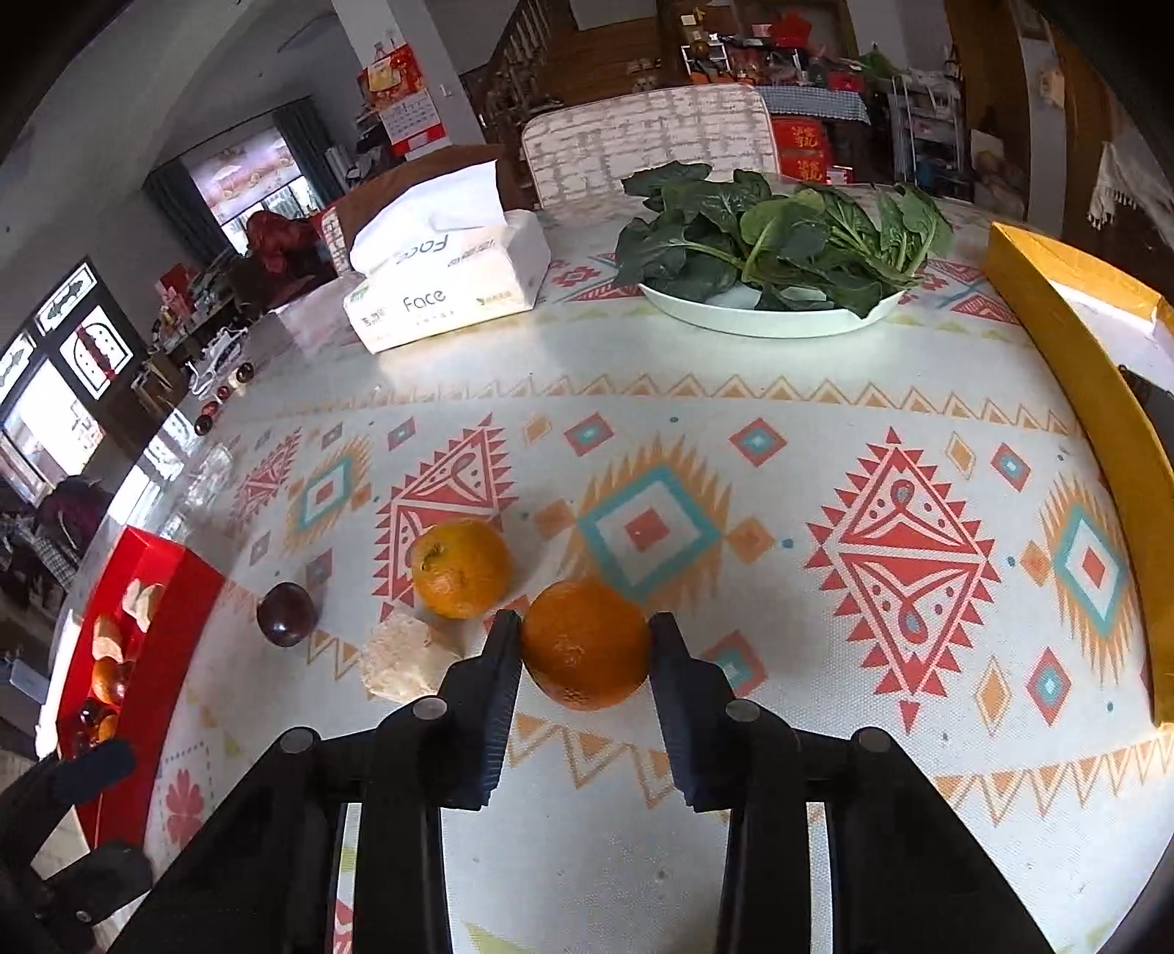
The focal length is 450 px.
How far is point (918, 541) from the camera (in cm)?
11.8
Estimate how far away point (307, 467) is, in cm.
25.1
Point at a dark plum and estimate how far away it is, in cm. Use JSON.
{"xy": [287, 613], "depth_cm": 15.5}
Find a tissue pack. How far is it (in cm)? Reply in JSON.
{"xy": [448, 287], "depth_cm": 26.0}
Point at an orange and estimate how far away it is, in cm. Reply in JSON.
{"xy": [588, 665], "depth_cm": 10.0}
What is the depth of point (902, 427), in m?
0.145
